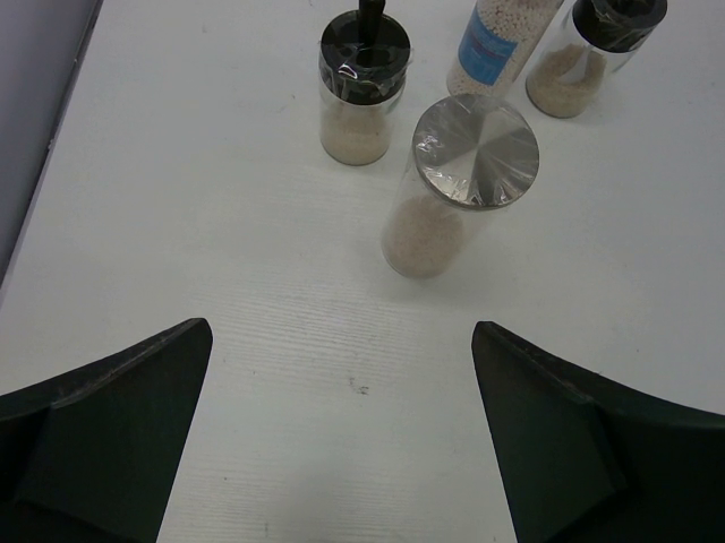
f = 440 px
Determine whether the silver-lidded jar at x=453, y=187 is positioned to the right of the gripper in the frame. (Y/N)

Y

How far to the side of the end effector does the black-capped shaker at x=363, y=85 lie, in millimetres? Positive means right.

9

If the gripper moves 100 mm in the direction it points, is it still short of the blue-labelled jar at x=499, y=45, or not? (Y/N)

Y

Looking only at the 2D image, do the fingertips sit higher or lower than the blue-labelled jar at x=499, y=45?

lower

